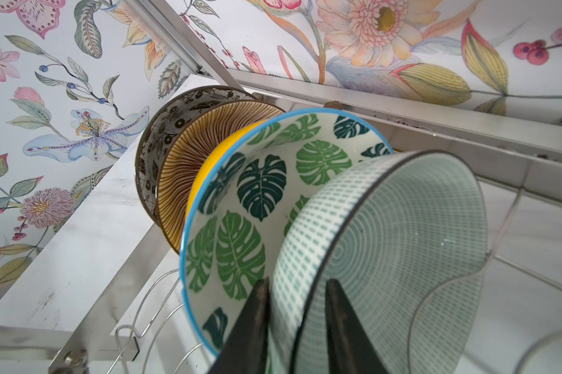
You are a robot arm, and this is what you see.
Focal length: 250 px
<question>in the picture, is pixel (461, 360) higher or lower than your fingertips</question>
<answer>In the picture, pixel (461, 360) appears lower than the fingertips.</answer>
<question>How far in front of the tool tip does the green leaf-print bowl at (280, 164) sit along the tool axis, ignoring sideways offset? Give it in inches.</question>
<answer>2.8 inches from the fingertips.</answer>
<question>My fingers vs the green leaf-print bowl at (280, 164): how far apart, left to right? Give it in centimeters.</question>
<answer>1.1 centimeters left.</answer>
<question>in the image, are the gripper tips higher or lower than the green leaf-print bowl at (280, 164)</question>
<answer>The gripper tips are lower in the image.</answer>
